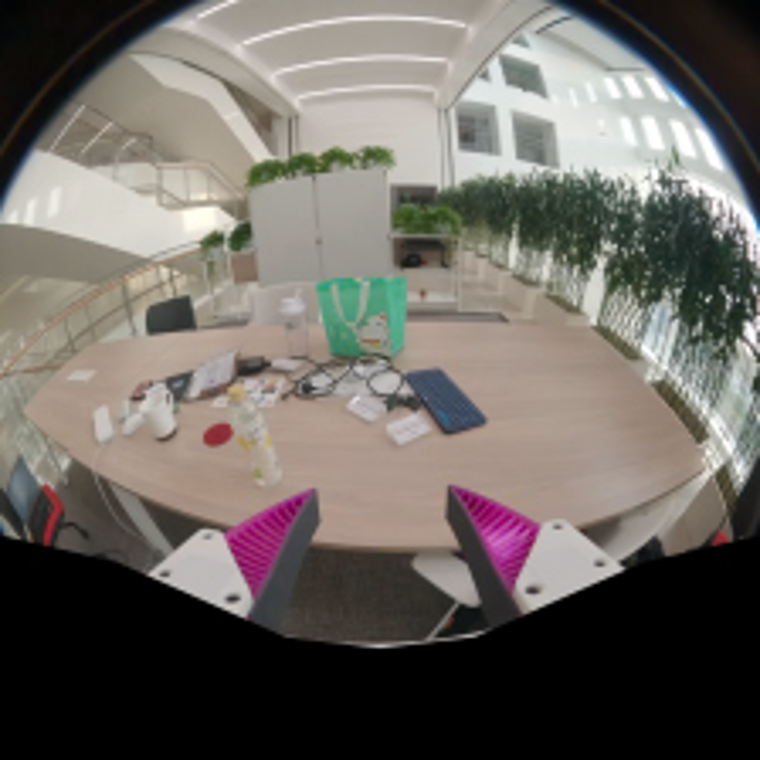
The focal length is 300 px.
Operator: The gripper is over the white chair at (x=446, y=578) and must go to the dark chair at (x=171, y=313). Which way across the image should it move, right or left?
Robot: left
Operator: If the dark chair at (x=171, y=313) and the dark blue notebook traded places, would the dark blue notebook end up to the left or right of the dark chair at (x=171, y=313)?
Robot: left
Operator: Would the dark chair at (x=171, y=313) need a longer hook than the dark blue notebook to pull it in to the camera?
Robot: yes
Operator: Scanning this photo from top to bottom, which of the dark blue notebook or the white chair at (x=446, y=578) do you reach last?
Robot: the white chair
